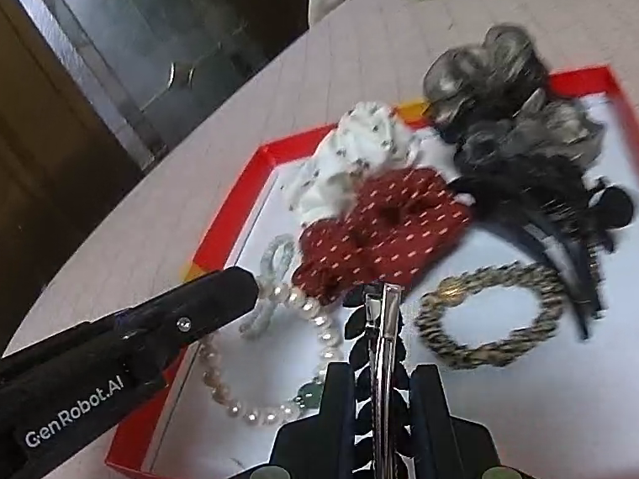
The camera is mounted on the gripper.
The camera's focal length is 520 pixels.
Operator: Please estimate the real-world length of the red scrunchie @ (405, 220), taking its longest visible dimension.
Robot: About 0.087 metres
